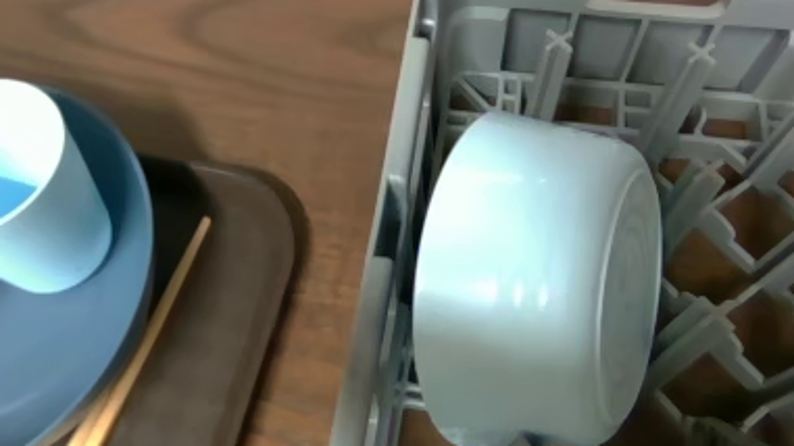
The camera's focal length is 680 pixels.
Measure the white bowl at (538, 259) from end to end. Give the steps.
Real size ≈ 9.2 cm
Endpoints: (522, 432), (552, 125)
Size in the image = √((552 - 522)² + (432 - 125)²) = 308 px
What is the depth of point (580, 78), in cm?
34.3
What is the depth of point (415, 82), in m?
0.25
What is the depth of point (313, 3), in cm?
41.1
